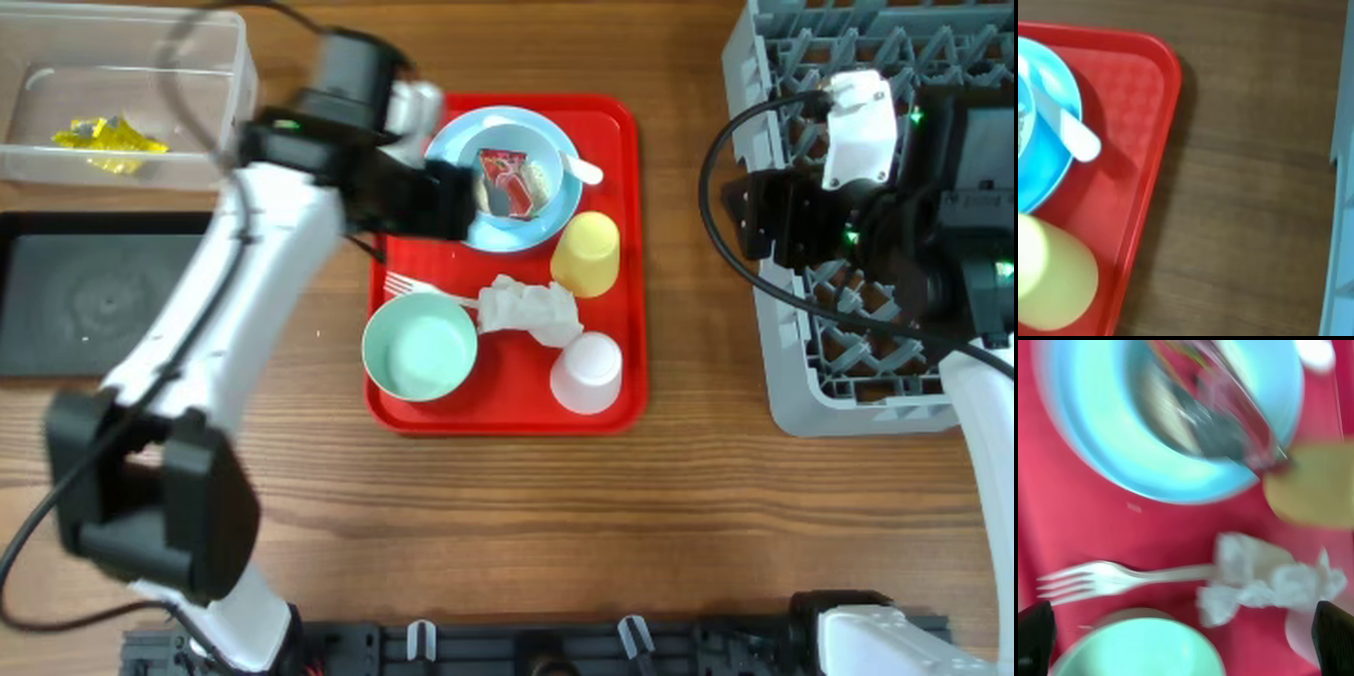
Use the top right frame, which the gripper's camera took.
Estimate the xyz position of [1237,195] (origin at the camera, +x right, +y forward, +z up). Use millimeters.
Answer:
(37, 378, -20)

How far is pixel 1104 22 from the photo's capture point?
0.45m

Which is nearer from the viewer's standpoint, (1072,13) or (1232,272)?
(1232,272)

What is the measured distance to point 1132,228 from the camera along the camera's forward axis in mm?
360

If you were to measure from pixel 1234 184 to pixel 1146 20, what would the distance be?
0.17 m

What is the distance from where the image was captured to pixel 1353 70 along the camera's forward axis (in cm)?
36.3

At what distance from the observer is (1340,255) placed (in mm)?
293

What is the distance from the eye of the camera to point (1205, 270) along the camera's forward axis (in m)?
0.36

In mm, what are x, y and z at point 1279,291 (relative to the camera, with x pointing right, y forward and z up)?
(62, 349, -85)

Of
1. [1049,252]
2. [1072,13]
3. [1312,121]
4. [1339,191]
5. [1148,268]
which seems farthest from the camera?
[1072,13]

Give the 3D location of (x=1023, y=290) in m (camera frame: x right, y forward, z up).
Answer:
(-0.094, 0.277, -0.071)

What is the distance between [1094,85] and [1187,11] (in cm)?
10.4

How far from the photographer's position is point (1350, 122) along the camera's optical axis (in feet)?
1.11

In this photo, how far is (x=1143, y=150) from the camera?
39.5cm

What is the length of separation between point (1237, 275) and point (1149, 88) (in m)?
0.17

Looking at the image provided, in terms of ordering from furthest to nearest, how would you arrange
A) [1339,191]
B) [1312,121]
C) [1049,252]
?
[1312,121] → [1339,191] → [1049,252]

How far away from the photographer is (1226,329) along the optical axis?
0.34 metres

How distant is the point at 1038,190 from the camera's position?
0.38m

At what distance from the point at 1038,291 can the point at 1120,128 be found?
0.16 meters

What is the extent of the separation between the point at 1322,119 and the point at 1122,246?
177mm

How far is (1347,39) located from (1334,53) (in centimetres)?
1.4

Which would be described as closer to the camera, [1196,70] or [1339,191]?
[1339,191]
